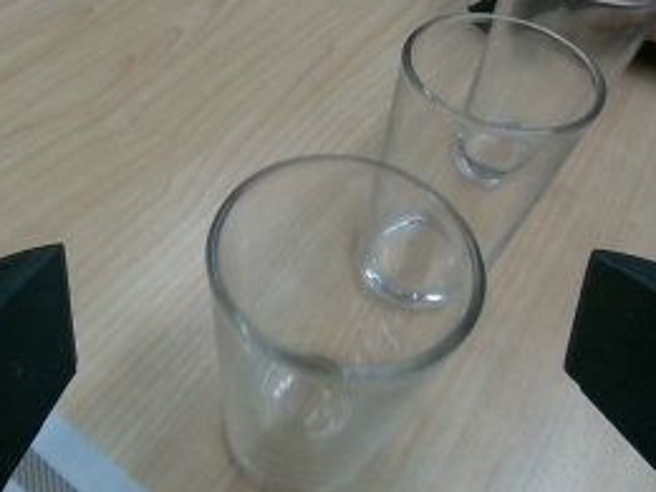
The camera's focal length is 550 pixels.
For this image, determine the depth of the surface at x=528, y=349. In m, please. 0.245 m or so.
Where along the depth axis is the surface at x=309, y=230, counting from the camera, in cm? 16.7 cm from the camera.
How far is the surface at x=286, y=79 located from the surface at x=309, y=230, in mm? The distance is about 202 mm.
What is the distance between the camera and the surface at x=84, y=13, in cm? It's about 36.3 cm away.
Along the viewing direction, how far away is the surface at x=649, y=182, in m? The camera is 0.319 m from the surface at x=649, y=182.
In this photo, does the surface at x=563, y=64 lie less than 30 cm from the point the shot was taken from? yep
